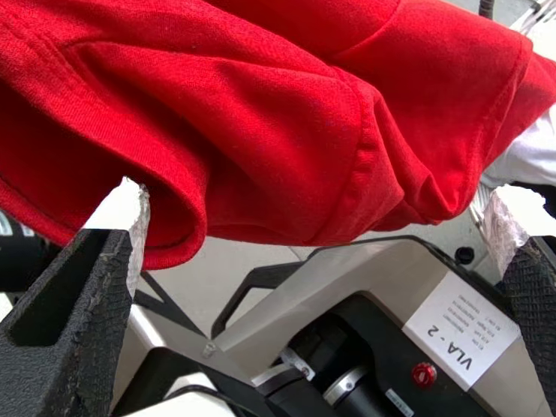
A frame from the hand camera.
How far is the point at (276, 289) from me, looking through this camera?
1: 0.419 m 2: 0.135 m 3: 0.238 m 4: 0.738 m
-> 4: 0.738 m
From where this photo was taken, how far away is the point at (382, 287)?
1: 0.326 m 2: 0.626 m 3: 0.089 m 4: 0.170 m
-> 2: 0.626 m
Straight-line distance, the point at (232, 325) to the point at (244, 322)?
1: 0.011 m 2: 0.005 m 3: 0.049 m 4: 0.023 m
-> 4: 0.023 m
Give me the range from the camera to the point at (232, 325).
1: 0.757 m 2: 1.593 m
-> 1: 0.757 m
